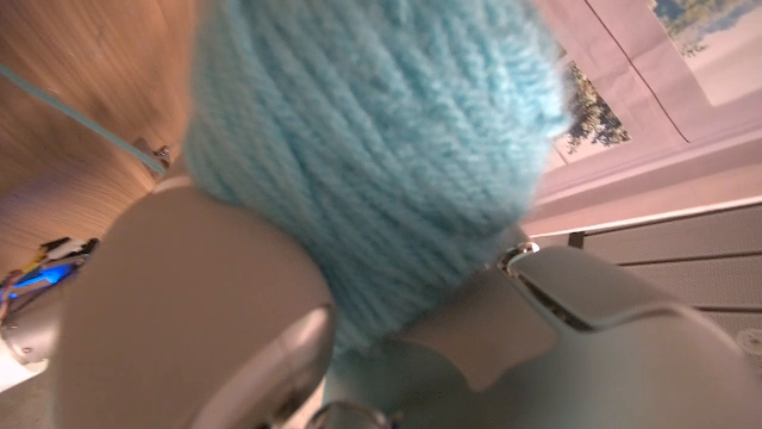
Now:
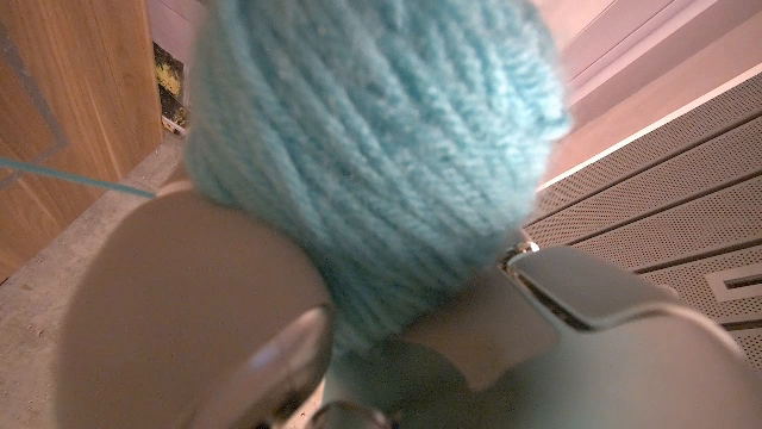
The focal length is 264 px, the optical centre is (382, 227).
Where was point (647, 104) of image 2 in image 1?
out of view
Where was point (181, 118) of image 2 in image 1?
hidden
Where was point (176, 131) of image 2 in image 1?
hidden
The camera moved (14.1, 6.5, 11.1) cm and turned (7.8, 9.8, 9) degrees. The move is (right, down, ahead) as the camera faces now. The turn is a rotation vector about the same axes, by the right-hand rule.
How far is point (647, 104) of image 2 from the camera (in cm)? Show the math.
In image 1: out of view, so can't triangulate
Estimated depth ~ 40.0 cm
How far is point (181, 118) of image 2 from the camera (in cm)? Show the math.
In image 1: hidden, so can't triangulate
Estimated depth ~ 72.2 cm
